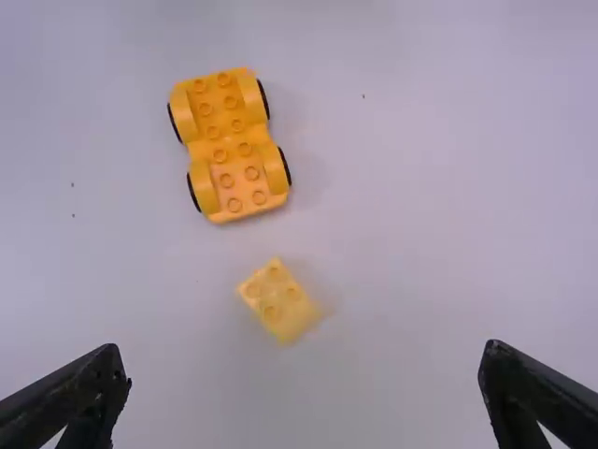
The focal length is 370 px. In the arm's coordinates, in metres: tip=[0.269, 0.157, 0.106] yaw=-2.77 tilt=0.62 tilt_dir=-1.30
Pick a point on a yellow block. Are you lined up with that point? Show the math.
Yellow block: at (280, 300)
Going straight down, the gripper lands at: (287, 322)
Error right in the picture ≈ -0.005 m
Error up in the picture ≈ 0.013 m
Picture right, in the arm's axes = (cos(yaw), sin(yaw)) = (cos(-2.77), sin(-2.77)) = (-0.932, -0.363)
Picture up, in the arm's axes = (-sin(yaw), cos(yaw)) = (0.363, -0.932)
Move = error right × picture right + error up × picture up = -0.005 × (-0.932, -0.363) + 0.013 × (0.363, -0.932) = (0.009, -0.010) m
Goal = tip + move = (0.269, 0.157) + (0.009, -0.010) = (0.278, 0.147) m
Length of the move = √(0.009² + (-0.010)²) = 0.013 m
Lined up (within 0.02 m)? 0.013 < 0.02, so yes
